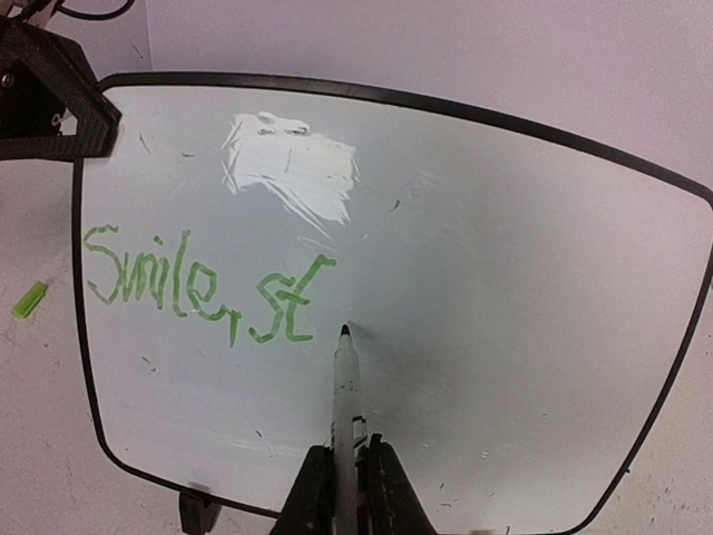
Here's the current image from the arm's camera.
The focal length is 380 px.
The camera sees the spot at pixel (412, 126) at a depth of 0.12 m.
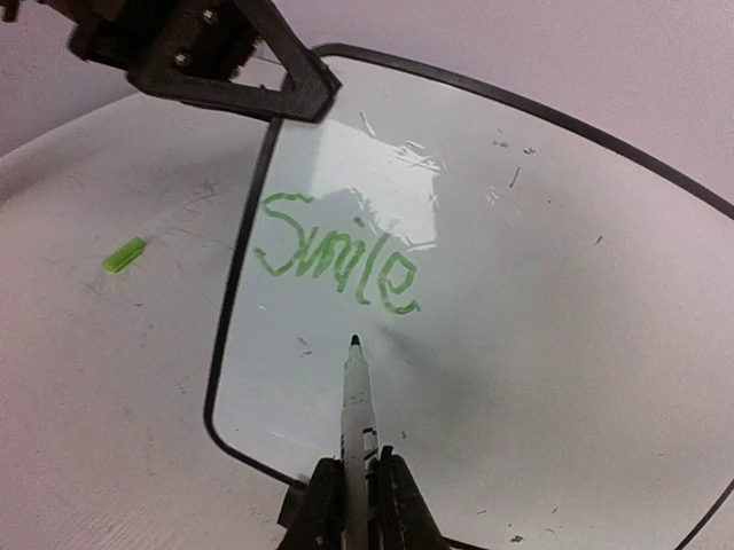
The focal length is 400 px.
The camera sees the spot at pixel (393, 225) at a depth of 0.15 m.
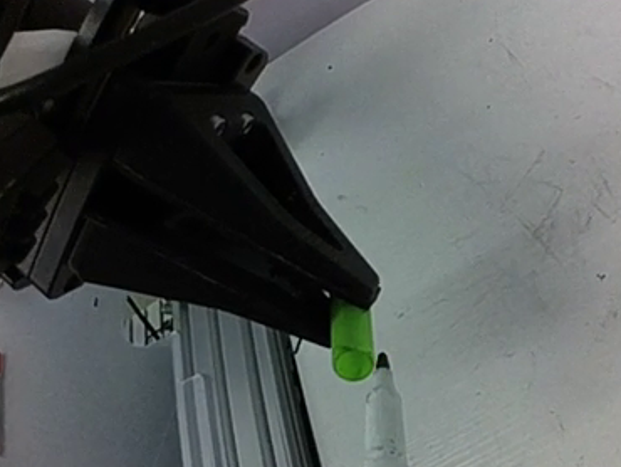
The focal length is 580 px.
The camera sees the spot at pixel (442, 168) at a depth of 0.41 m.
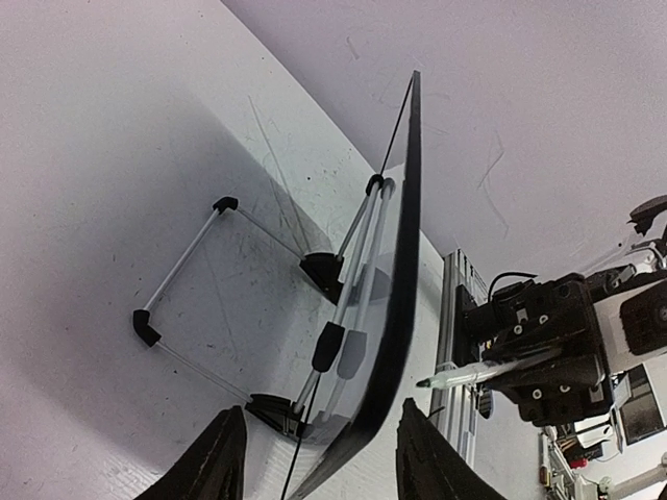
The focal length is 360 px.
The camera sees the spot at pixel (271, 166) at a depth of 0.41 m.
